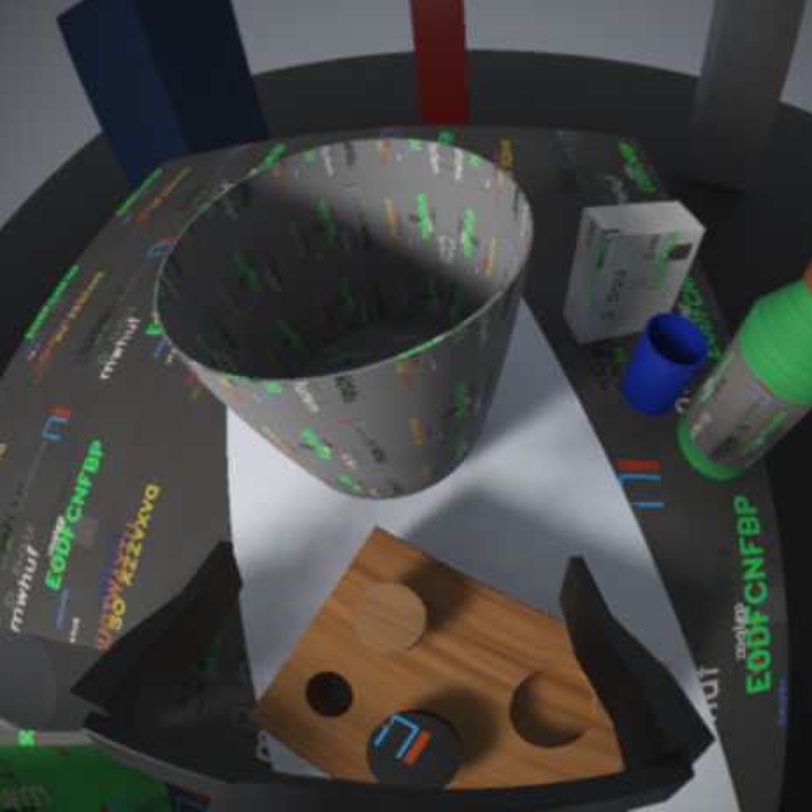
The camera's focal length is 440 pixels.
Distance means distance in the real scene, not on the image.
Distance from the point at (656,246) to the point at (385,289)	16.6 centimetres
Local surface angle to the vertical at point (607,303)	0 deg
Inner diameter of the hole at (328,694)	2.1 centimetres
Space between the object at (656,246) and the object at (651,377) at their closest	2.6 centimetres
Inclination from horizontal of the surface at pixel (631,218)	0 deg
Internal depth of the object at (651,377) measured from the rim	4.9 centimetres
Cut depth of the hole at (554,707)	0.8 centimetres
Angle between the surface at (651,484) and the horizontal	0 deg
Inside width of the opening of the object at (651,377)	3.7 centimetres
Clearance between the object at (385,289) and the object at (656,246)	6.1 centimetres
